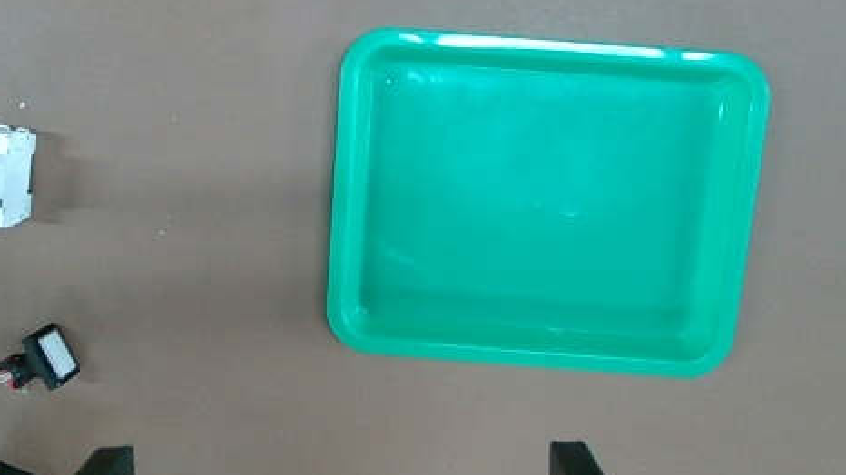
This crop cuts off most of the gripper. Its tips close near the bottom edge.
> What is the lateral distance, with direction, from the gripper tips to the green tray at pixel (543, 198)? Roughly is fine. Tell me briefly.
Maybe 0.14 m right.
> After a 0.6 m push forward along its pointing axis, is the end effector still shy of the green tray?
no
